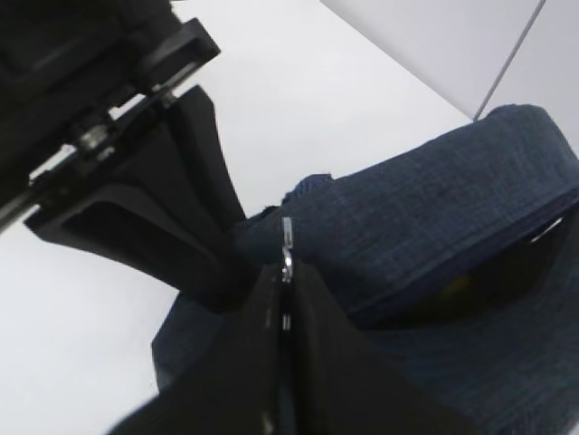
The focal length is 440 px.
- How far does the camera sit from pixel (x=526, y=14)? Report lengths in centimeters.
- 49.5 cm from the camera.
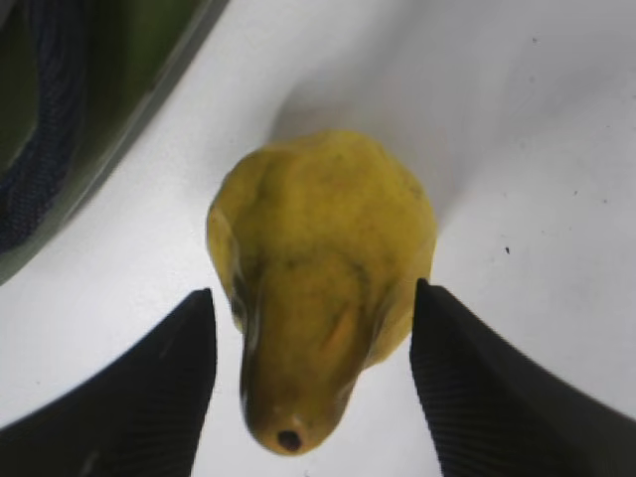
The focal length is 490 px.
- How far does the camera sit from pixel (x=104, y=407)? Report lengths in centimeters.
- 7.1 cm from the camera.
